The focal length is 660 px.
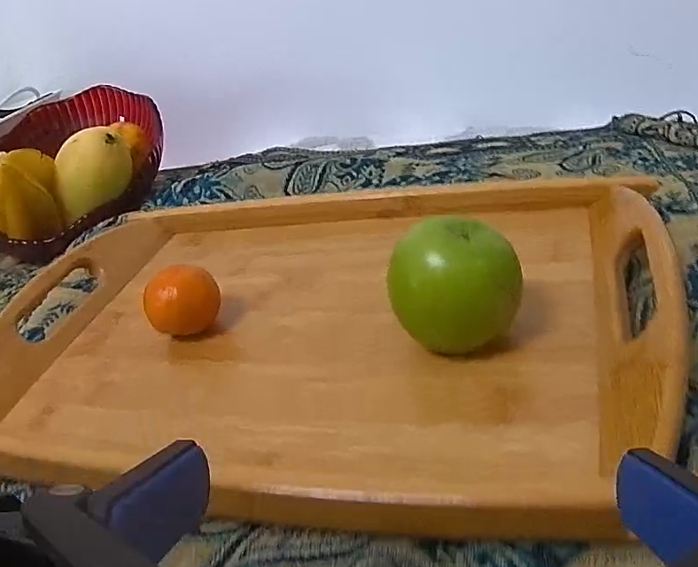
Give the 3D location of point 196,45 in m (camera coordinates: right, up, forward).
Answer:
(-0.184, 0.278, 0.731)

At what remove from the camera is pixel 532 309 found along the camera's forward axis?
30.8 cm

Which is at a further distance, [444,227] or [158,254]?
[158,254]

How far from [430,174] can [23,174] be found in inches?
13.59

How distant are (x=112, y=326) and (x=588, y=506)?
0.979 feet

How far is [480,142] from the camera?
0.616m

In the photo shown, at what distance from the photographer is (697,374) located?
9.87 inches

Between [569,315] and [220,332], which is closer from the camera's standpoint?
[569,315]

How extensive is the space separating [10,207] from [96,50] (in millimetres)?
334

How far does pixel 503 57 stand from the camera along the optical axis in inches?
25.35

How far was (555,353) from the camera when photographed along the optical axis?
27.6 centimetres

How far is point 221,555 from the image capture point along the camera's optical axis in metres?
0.231

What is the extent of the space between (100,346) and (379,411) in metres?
0.185

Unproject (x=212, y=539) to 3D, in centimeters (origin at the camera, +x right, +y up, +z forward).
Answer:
(-5.4, -9.8, 23.8)

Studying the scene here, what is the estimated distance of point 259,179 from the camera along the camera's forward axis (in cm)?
55.6

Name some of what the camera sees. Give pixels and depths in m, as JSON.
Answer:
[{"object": "tray", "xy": [282, 496], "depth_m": 0.217}, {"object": "apple", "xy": [454, 285], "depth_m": 0.267}]

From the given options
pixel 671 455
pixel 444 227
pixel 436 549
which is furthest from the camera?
pixel 444 227

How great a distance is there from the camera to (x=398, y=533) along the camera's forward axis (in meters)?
0.221
